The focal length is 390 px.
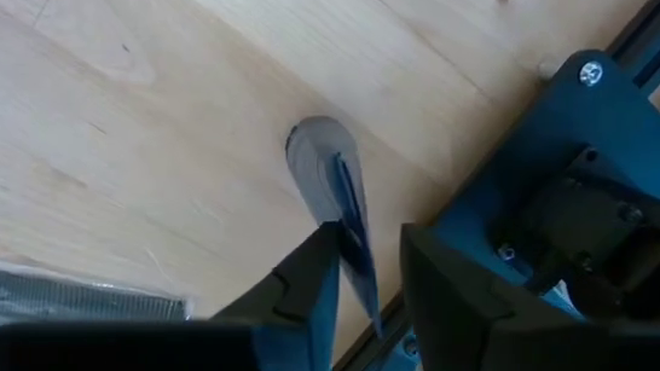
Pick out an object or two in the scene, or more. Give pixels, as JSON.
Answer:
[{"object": "slim grey tube", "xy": [323, 166]}]

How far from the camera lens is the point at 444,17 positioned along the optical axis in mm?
166

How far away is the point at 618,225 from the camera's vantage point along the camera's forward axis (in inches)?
5.10

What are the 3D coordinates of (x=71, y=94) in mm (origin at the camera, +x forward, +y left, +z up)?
(161, 106, 37)

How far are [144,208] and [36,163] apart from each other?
4.7 cm

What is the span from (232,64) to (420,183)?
0.102m

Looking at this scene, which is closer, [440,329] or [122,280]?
[440,329]

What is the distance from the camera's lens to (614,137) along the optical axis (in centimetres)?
17.0

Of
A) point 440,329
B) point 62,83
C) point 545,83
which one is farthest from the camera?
point 545,83

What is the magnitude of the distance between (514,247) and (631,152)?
68 mm

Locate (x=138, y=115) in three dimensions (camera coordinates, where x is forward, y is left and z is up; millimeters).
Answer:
(166, 81, 30)

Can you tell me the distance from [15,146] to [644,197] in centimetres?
24.3

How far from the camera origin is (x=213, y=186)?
0.180 meters

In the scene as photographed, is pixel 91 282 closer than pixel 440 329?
No

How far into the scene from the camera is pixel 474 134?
0.608ft

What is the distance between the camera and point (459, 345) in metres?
0.070

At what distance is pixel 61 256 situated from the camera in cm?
18.4

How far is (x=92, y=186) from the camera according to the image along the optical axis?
174 millimetres
